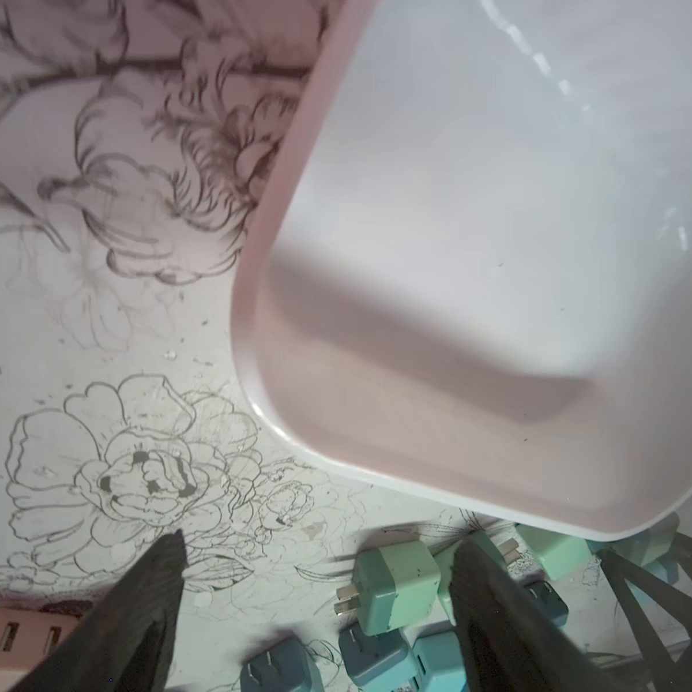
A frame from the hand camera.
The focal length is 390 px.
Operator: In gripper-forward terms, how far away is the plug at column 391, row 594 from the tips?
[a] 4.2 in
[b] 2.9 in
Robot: [b] 2.9 in
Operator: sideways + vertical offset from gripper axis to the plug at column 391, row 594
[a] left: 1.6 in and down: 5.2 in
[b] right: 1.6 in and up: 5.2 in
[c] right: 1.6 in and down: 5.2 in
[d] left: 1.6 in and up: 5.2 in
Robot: [c] right: 1.6 in and down: 5.2 in
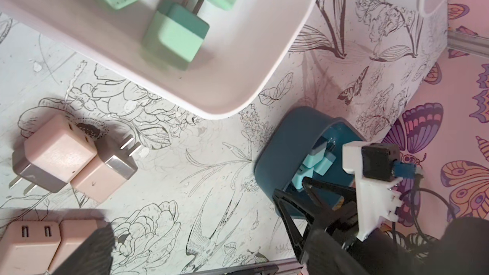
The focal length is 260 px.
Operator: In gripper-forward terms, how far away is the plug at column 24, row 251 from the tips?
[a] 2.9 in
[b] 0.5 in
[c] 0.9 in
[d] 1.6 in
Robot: [a] 2.9 in
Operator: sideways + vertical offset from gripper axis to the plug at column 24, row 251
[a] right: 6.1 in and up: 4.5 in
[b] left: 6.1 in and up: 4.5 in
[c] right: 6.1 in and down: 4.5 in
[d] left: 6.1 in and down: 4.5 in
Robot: [d] left: 6.1 in and down: 4.5 in
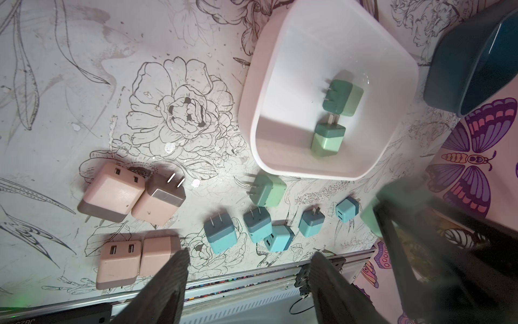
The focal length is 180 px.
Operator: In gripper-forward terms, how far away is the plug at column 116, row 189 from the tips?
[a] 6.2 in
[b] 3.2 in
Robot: [b] 3.2 in
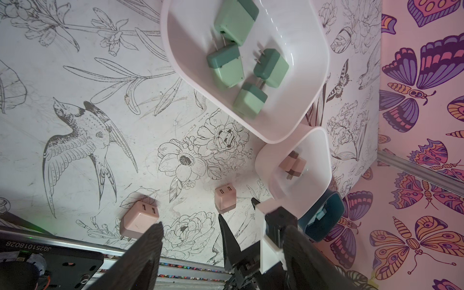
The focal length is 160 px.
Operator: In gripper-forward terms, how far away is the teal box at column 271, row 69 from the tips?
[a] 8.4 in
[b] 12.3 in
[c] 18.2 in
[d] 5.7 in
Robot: [a] 8.4 in
